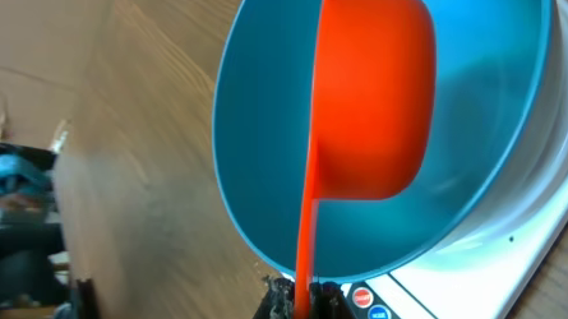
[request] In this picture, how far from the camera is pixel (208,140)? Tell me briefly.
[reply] Seen from the camera, pixel (208,140) lies at a depth of 0.437 m.
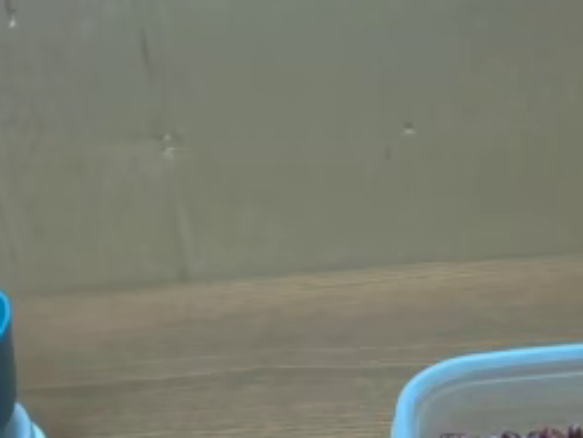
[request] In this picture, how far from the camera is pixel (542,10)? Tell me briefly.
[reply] Seen from the camera, pixel (542,10) lies at a depth of 0.555 m.
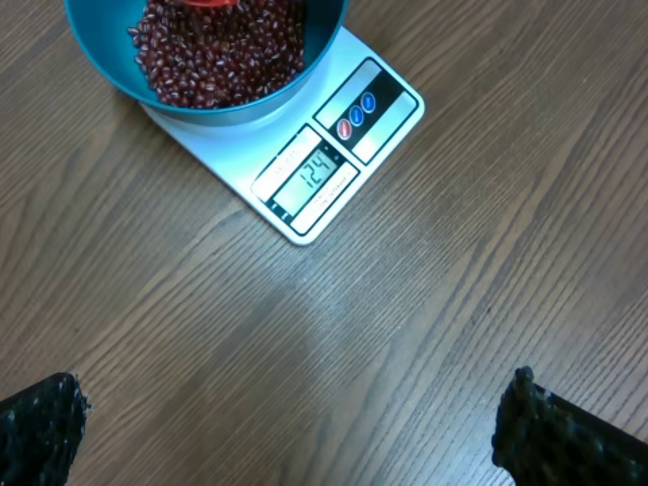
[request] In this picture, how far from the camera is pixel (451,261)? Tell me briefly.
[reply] Seen from the camera, pixel (451,261) lies at a depth of 0.349 m.
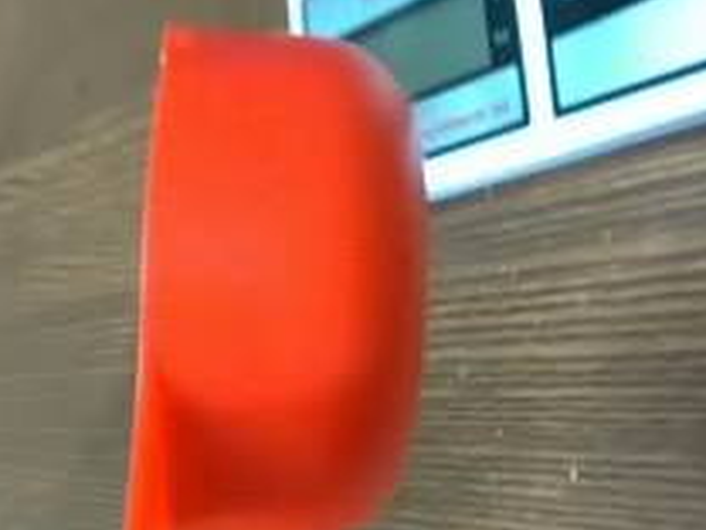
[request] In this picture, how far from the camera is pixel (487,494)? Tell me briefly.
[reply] Seen from the camera, pixel (487,494) lies at a depth of 0.263 m.
